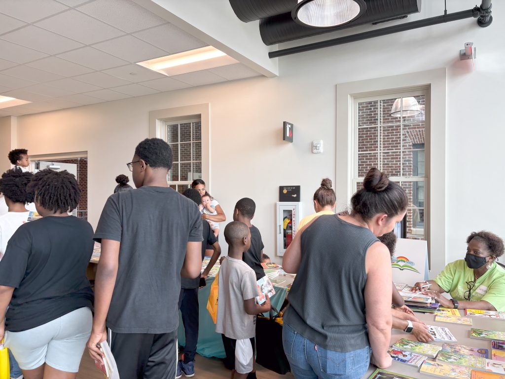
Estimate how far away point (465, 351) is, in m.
1.756
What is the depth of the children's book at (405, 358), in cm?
163.6
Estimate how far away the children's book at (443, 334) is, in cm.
196.0
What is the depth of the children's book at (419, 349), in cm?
175.9
